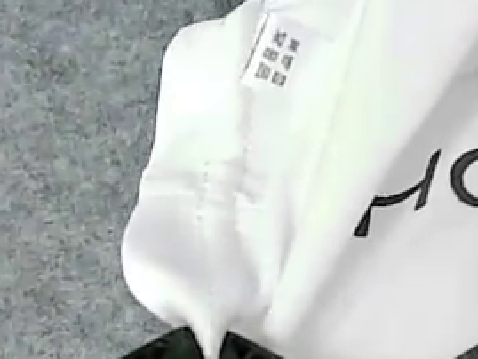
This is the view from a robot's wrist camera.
[request] Whats the length of the small sewn label
[reply] 1.4 centimeters.
[request] Looking at this photo, what's the depth of the small sewn label?
[reply] 16.6 centimeters.
